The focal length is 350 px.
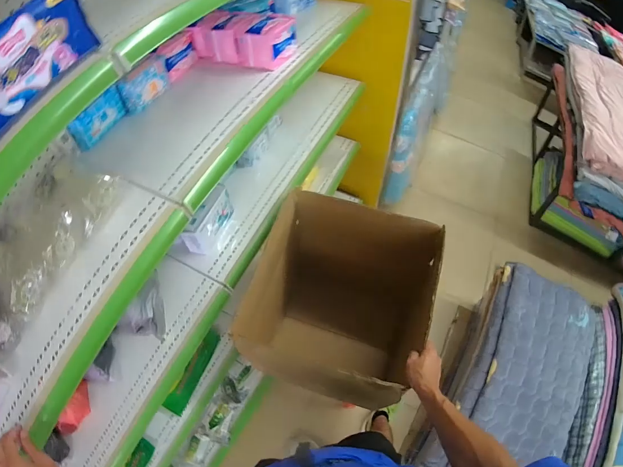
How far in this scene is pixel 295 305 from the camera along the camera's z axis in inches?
56.19

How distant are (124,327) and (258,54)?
71.1cm

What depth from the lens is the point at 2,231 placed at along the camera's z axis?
46.7 centimetres

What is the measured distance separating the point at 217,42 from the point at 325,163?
0.77m

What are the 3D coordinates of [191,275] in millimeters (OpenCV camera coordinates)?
(-296, 103, 817)

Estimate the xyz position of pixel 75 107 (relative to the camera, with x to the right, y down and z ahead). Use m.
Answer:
(-0.233, -0.128, 0.271)

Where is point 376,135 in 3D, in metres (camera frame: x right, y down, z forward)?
(0.287, -0.428, 1.464)

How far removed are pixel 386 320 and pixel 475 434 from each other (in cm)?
86.4

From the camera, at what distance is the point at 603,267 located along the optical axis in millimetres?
1994

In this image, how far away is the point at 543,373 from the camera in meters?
0.98

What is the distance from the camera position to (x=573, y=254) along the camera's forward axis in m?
2.06

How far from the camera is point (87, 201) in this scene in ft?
1.51

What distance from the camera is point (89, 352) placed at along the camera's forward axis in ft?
1.33

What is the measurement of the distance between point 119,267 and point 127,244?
4.2cm

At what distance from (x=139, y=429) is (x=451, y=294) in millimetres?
1687

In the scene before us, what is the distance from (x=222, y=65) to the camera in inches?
30.29

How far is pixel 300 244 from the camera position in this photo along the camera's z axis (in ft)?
3.97
